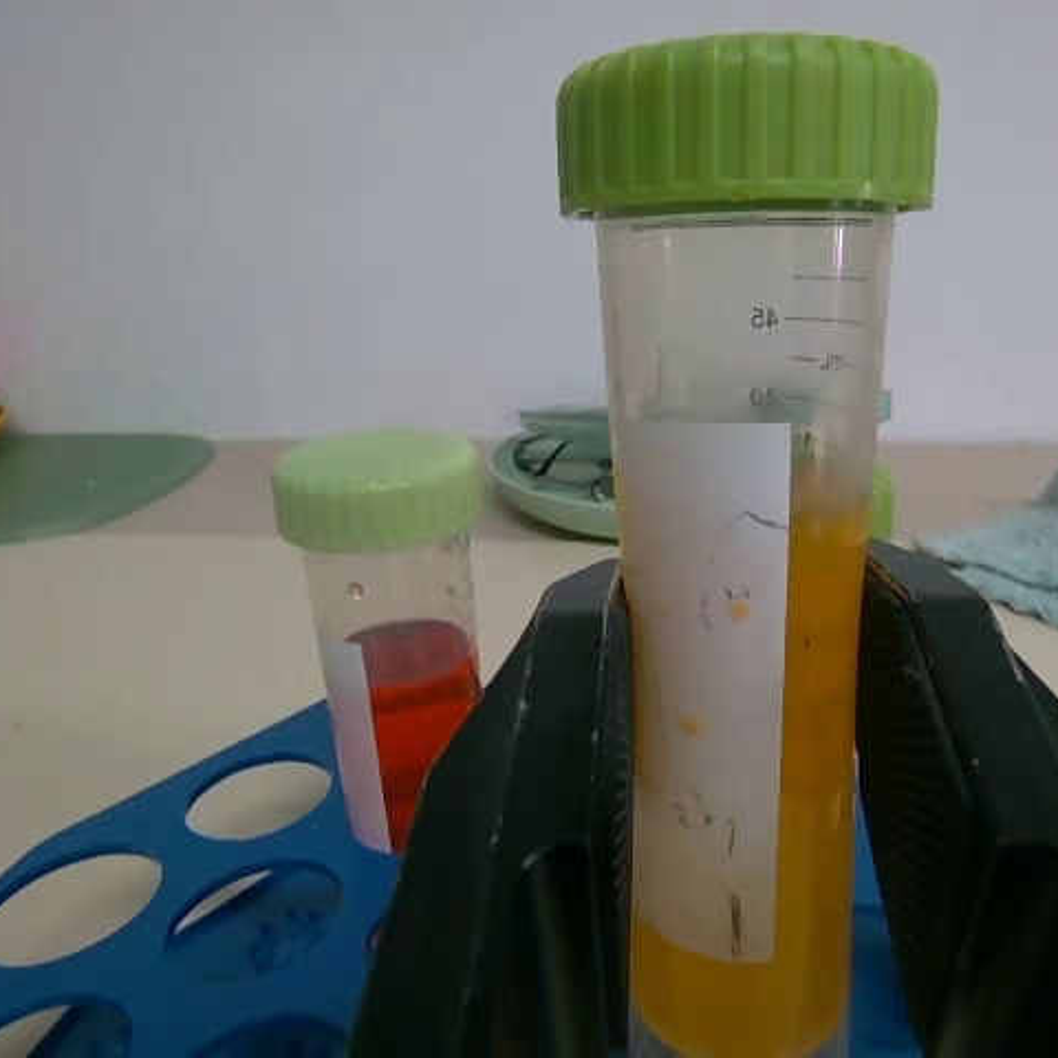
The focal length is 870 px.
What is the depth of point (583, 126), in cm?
7.2
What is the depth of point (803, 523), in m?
0.077
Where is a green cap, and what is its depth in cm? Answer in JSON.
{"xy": [752, 115], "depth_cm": 6.5}
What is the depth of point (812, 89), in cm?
6.5
